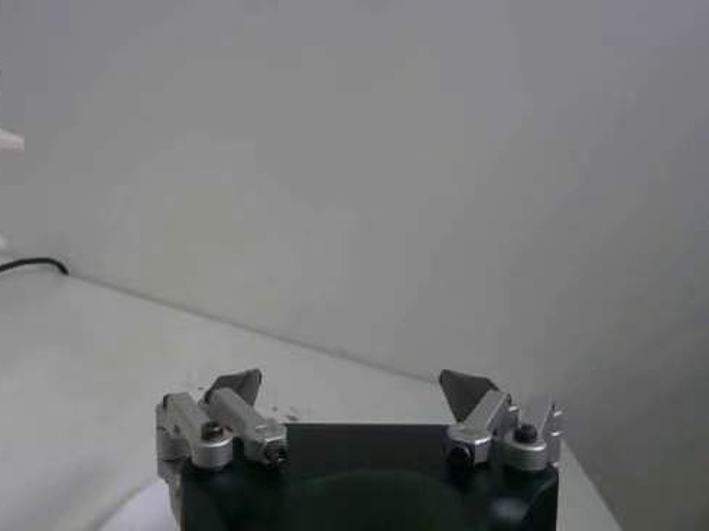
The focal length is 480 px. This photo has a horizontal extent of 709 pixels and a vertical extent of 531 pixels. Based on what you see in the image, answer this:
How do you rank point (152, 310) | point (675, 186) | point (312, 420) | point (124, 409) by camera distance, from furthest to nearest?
1. point (152, 310)
2. point (675, 186)
3. point (312, 420)
4. point (124, 409)

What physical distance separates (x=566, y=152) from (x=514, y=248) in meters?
0.11

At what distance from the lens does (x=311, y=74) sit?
19.67 inches

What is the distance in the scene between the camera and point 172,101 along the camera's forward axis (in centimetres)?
51.9

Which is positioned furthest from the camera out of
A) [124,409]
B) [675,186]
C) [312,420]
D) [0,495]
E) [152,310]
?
[152,310]

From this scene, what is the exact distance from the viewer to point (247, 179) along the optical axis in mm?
527

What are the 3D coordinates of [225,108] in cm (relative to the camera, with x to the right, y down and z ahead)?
(-14.1, -17.0, 51.6)

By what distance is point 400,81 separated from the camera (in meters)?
0.49

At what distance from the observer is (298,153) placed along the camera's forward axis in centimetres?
51.7

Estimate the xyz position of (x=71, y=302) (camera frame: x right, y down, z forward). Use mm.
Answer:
(-308, 40, 502)

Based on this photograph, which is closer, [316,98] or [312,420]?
[312,420]

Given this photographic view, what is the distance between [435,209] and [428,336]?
143mm

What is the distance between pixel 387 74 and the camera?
49.1 cm

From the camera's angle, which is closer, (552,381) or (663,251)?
(663,251)

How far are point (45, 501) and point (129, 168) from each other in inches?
14.98

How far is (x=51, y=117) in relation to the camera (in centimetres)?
53.4

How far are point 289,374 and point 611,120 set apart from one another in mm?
406

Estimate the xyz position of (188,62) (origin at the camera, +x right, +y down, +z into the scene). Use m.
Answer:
(-0.181, -0.220, 0.510)

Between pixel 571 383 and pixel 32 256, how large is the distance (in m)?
0.66

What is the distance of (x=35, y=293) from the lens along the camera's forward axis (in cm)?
49.7

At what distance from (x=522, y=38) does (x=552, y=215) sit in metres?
0.18

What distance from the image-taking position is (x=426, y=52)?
48.4 cm
